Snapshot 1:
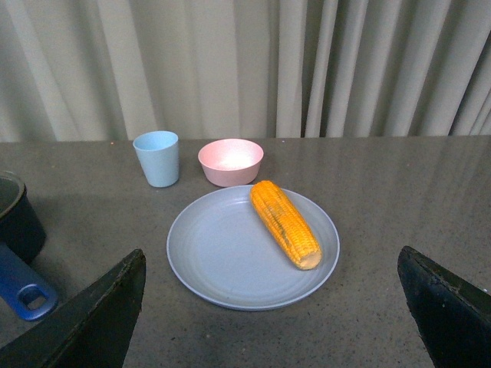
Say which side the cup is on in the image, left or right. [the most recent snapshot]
Left.
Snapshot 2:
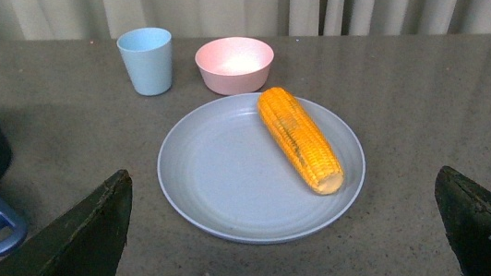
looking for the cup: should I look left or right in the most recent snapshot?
Left.
